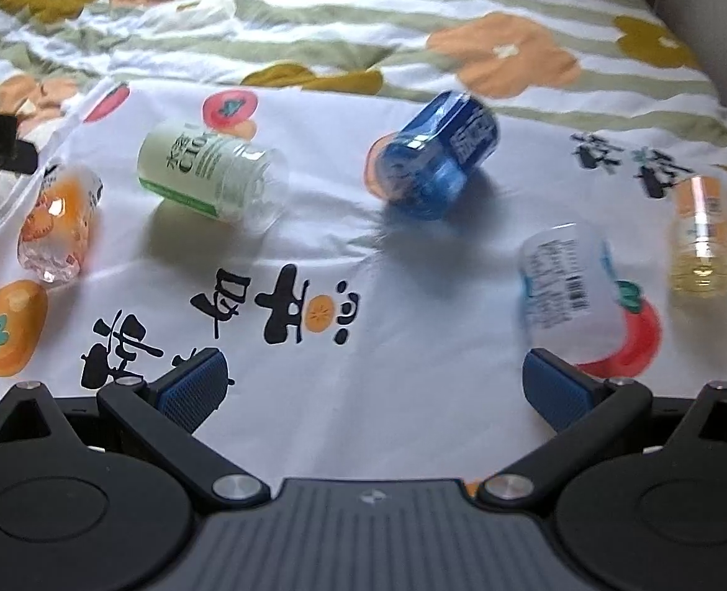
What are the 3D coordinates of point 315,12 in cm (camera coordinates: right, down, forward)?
(-10.2, -57.3, 81.3)

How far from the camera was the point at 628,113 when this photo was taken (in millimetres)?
616

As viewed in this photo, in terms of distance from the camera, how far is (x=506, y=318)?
0.300 m

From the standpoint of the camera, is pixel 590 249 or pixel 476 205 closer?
pixel 590 249

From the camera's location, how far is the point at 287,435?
26.9 cm

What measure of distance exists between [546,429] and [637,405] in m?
0.206

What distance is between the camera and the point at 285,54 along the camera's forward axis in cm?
75.5

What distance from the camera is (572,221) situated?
33.5 cm

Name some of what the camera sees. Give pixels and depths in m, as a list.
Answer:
- printed cloth [427, 358]: 0.290 m
- white-label cup [563, 289]: 0.247 m

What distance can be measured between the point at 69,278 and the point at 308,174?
0.217 meters

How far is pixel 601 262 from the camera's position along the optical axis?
250 millimetres

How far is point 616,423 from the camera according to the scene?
0.072 metres

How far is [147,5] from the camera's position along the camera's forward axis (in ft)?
2.968

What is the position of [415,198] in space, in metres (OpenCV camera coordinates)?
(0.037, -0.069, 0.324)

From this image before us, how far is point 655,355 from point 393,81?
0.581 metres

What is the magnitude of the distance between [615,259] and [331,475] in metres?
0.256

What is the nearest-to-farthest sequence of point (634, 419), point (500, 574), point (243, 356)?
point (500, 574) → point (634, 419) → point (243, 356)

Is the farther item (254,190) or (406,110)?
(406,110)
